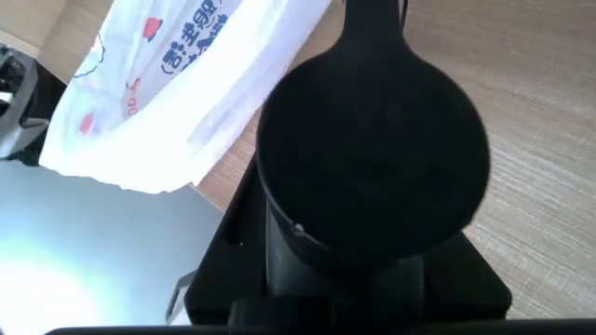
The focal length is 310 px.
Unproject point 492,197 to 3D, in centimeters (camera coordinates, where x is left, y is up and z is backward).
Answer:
(-17.9, -2.9, -26.9)

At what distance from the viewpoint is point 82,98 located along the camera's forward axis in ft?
1.10

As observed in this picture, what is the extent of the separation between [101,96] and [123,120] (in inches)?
1.34

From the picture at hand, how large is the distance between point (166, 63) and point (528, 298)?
0.45 metres

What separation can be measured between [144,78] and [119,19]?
6.7 centimetres

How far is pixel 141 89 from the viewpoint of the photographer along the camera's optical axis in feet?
1.20

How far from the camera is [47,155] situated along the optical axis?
31.7 cm

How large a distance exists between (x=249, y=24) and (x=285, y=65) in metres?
0.06

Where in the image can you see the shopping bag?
[177,93]

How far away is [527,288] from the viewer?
24.5 centimetres

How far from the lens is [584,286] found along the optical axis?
0.762 ft

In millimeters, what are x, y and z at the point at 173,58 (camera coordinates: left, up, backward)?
(152, 135, -379)

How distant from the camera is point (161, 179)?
0.35m

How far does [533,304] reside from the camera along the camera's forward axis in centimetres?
24.1

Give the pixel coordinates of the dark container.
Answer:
[372,158]

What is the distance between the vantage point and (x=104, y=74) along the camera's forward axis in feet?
1.11
